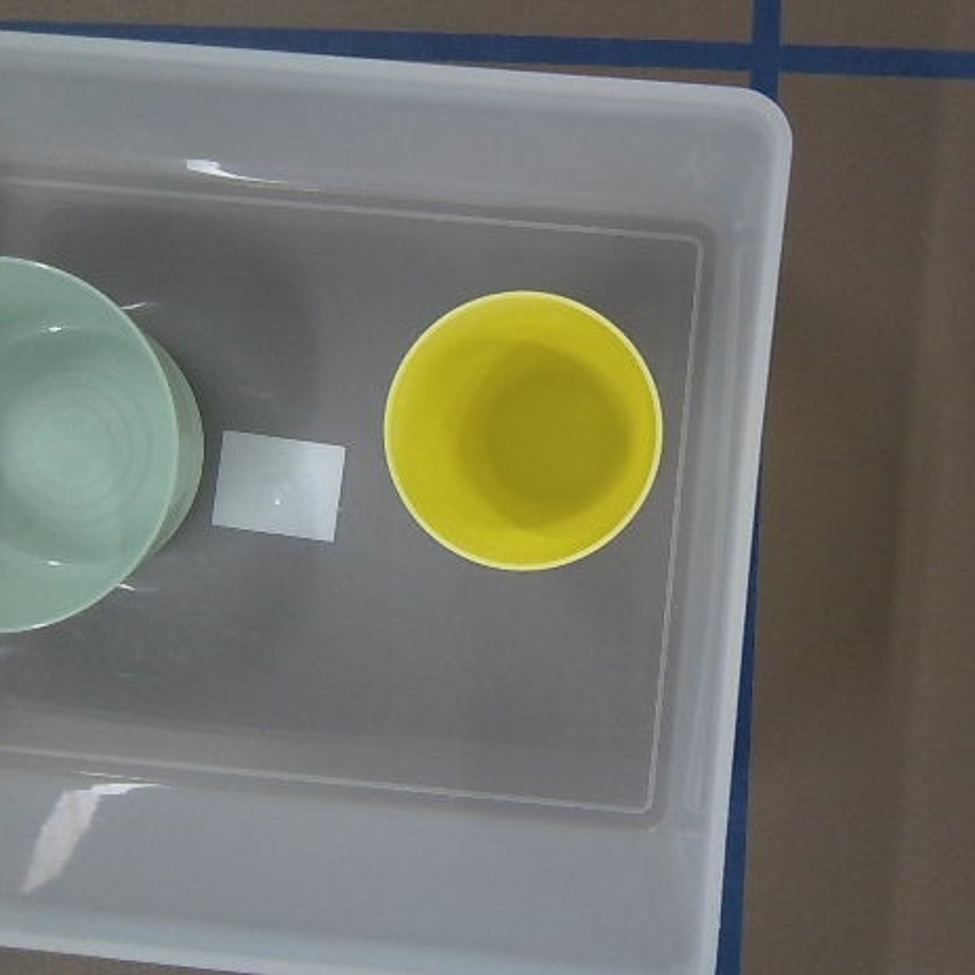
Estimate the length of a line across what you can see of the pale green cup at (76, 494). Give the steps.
Real size ≈ 11.0 cm
Edge pixels: (76, 278), (76, 614)
Apparent size = 614 − 278 = 336 px
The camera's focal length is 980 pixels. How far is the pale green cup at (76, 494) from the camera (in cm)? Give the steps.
Distance = focal length × real size / apparent size = 980 × 11.0 / 336 = 32.1 cm
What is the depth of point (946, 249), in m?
0.35
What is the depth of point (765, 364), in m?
0.25
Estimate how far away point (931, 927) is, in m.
0.35
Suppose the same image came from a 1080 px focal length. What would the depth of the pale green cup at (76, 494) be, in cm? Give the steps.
Distance = focal length × real size / apparent size = 1080 × 11.0 / 336 = 35.4 cm
